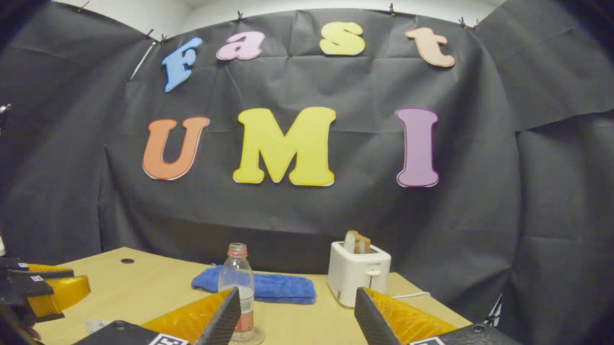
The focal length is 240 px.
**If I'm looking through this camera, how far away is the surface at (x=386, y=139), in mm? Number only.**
732

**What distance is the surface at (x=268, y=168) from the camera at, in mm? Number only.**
785

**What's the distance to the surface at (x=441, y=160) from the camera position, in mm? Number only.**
681

